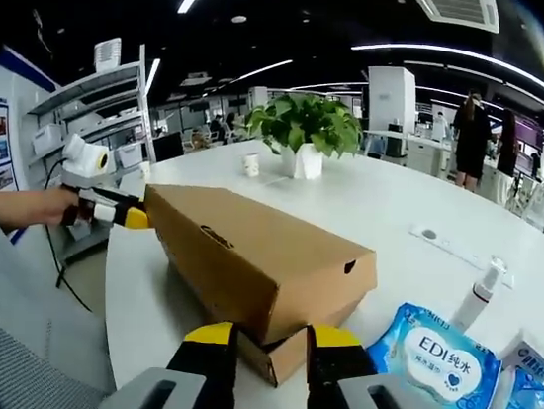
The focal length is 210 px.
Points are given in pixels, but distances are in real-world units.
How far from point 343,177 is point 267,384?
0.68 m

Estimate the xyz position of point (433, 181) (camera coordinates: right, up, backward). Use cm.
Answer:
(69.4, 11.9, -70.2)

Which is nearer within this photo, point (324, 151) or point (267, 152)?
point (324, 151)

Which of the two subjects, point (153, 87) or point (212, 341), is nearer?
point (212, 341)

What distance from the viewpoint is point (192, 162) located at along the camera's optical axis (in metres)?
1.16

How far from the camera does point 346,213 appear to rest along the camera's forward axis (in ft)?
1.56

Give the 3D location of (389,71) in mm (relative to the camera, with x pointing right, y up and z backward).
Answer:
(2913, 3458, -3900)

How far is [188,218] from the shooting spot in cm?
15.4

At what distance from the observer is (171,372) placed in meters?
0.05

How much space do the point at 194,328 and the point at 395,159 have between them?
4.81 metres

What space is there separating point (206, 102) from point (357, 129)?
21.343ft

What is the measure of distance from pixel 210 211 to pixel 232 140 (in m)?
5.77

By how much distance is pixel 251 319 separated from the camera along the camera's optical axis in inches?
3.79

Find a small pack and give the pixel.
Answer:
(531, 371)

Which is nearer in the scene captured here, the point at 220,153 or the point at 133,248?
the point at 133,248

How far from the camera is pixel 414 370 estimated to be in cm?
10.8

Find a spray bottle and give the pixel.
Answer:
(480, 298)

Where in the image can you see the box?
[254,263]

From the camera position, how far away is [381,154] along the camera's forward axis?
3.96 metres

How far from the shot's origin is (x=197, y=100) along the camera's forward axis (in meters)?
5.74
